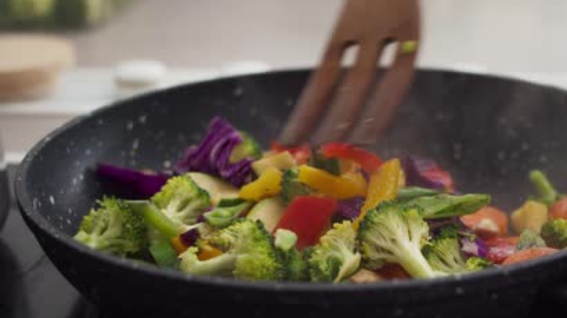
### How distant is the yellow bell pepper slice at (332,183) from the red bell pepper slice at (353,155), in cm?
~4.0 cm

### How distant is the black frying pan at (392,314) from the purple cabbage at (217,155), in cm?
~22.8 cm

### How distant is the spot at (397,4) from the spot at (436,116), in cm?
~9.4 cm

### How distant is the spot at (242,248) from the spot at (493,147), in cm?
~23.8 cm

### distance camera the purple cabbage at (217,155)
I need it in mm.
720 mm from the camera.

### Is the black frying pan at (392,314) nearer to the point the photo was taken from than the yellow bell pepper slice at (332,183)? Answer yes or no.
Yes.

